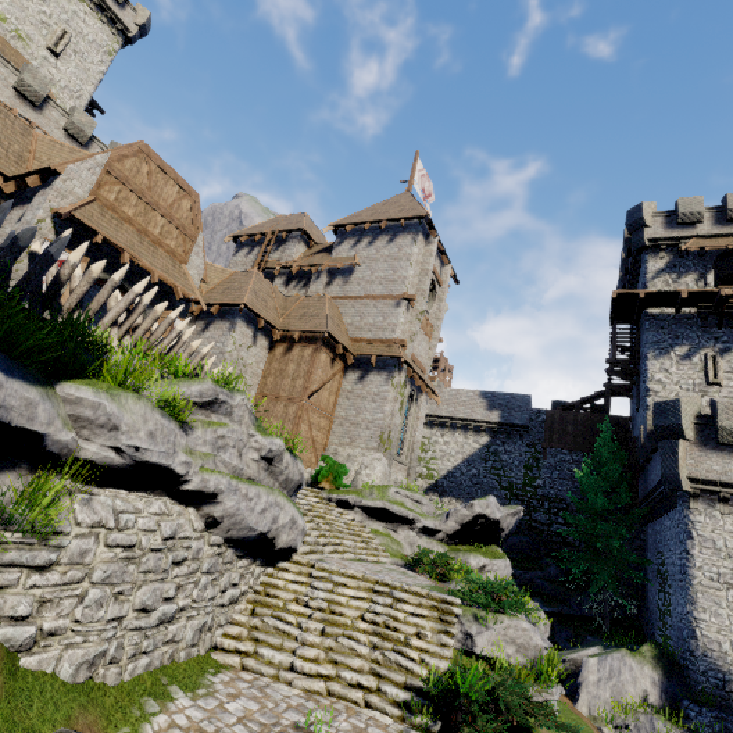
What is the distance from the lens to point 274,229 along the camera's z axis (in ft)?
103

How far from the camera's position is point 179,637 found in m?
8.57

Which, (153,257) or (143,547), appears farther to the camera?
(153,257)

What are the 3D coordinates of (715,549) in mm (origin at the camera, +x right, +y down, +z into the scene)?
(14093, 7303, 18723)

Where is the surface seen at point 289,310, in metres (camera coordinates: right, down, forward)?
(-4.42, -3.28, 25.00)

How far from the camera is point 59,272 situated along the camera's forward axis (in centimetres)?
869

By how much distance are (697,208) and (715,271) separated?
13.5ft

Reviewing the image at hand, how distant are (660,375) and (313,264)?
2193cm

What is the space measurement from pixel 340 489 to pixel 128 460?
1479cm

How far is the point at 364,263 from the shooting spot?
27.3 meters

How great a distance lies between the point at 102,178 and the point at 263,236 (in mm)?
17597

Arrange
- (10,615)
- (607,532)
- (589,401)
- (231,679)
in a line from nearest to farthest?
(10,615)
(231,679)
(607,532)
(589,401)

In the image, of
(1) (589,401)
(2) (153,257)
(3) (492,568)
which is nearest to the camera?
(2) (153,257)

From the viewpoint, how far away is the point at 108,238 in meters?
14.5

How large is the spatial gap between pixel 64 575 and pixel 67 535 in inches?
21.4

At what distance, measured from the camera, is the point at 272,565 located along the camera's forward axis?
40.6 ft

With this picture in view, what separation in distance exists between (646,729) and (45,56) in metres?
50.0

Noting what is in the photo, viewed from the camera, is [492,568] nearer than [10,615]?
No

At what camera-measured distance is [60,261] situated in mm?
13765

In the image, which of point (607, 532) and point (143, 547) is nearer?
point (143, 547)

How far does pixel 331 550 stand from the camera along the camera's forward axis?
15432 mm

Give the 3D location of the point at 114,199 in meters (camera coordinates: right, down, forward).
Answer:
(-9.06, -6.04, 15.42)

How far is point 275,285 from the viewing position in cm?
2680
